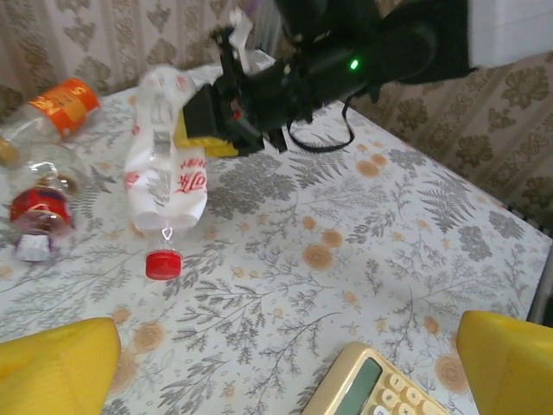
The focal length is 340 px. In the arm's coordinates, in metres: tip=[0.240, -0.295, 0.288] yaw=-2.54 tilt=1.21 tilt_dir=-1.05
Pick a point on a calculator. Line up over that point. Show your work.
Calculator: at (361, 384)
Spot straight below the gripper: below the picture
Gap right in the picture ~ 0.128 m
Gap up in the picture ~ 0.058 m
Picture right, in the arm's axes = (cos(yaw), sin(yaw)) = (cos(-2.54), sin(-2.54)) = (-0.824, -0.566)
Picture up, in the arm's axes = (-sin(yaw), cos(yaw)) = (0.566, -0.824)
Move = gap right * picture right + gap up * picture up = 0.128 * (-0.824, -0.566) + 0.058 * (0.566, -0.824) = (-0.073, -0.120) m
New position = tip + move = (0.240, -0.295) + (-0.073, -0.120) = (0.167, -0.415) m
Distance to move = sqrt((-0.073)**2 + (-0.120)**2) = 0.140 m
Lined up to begin with (within 0.02 m)? 0.140 >= 0.02, so no
